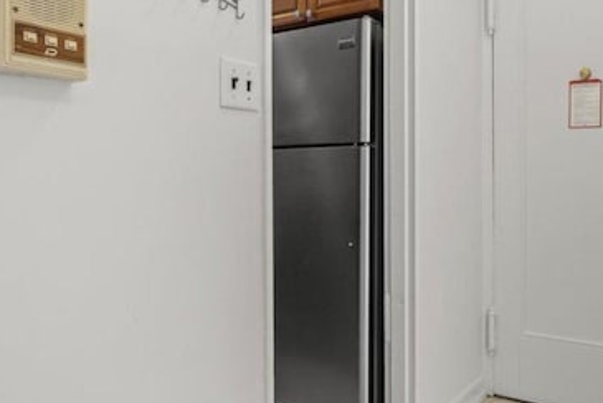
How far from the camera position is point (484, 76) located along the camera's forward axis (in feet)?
8.38

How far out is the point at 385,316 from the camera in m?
2.13

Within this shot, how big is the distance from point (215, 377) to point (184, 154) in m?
0.51

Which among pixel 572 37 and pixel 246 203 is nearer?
pixel 246 203

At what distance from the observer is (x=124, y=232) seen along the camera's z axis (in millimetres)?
1140

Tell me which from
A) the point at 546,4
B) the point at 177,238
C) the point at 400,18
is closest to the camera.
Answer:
the point at 177,238

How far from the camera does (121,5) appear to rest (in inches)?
43.9

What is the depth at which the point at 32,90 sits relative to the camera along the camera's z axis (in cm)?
99

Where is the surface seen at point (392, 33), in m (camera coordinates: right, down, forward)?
(0.34, -0.62, 2.04)

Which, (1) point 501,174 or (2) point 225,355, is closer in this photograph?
(2) point 225,355

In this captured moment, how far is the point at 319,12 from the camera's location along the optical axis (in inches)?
93.7

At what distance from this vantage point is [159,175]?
3.93 ft

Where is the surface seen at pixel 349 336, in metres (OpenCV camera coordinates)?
(0.20, 0.53, 2.24)

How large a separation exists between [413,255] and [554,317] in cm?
87

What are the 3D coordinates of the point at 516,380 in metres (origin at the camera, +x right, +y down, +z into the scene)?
(1.01, 0.84, 2.55)

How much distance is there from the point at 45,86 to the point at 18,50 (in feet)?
0.27

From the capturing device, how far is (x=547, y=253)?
2418 mm

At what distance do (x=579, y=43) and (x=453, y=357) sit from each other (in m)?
1.47

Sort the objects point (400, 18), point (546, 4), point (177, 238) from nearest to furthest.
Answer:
1. point (177, 238)
2. point (400, 18)
3. point (546, 4)

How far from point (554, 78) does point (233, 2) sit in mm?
1650

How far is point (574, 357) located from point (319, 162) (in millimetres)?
1412

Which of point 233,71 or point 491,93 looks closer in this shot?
point 233,71

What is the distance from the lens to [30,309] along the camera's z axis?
1.01 meters
